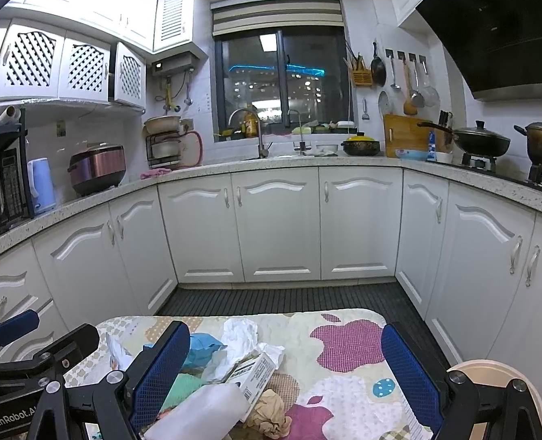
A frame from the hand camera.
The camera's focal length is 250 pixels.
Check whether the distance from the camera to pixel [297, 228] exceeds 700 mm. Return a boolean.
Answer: True
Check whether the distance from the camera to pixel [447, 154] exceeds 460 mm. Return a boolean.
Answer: True
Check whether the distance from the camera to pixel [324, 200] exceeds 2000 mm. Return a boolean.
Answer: False
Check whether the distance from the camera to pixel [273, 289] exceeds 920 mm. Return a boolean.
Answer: True
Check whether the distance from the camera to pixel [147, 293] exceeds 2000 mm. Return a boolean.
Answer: False
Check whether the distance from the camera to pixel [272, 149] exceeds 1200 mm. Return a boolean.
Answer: True
